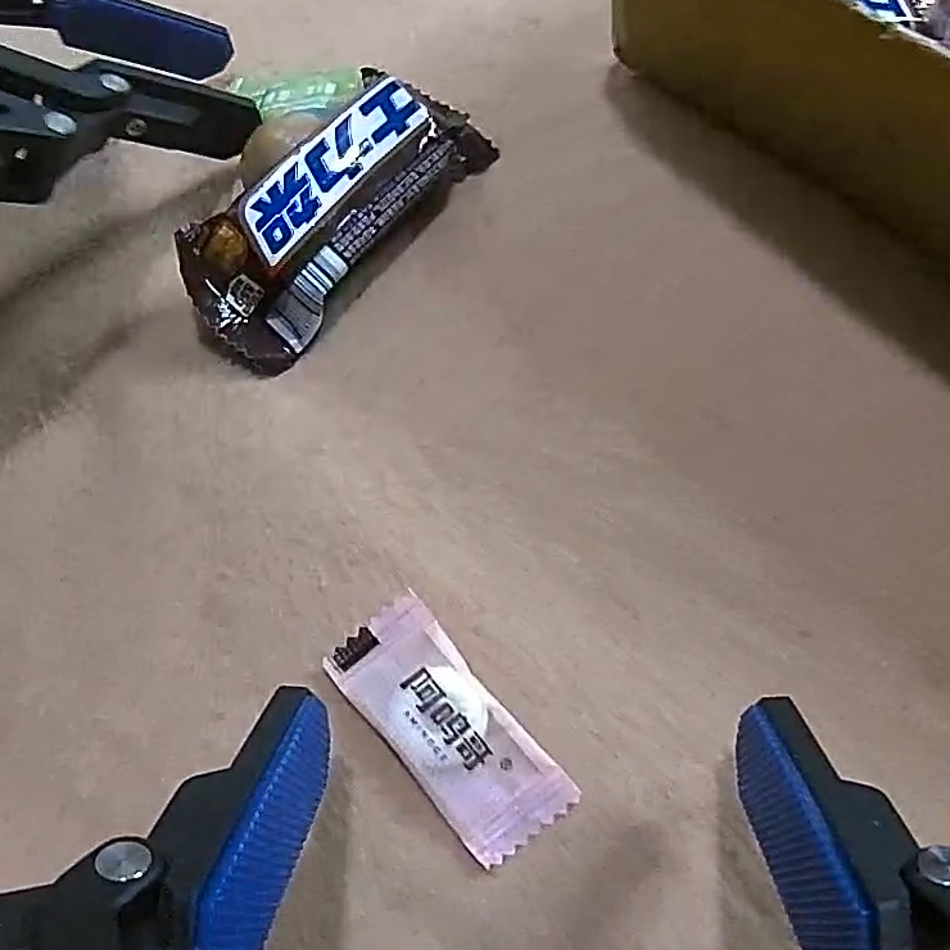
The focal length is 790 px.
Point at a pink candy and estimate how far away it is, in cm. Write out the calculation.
Pixel: (449, 740)
Endpoints: (366, 622), (536, 837)
Size in the image = √((536 − 366)² + (837 − 622)²) = 274 px
True size ≈ 5.0 cm
Distance = focal length × true size / size in the image = 790 × 5.0 / 274 = 14.4 cm
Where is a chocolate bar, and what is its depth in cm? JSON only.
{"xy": [334, 200], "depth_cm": 16.2}
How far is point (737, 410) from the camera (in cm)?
15.7
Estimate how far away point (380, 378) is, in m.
0.167
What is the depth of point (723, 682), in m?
0.140
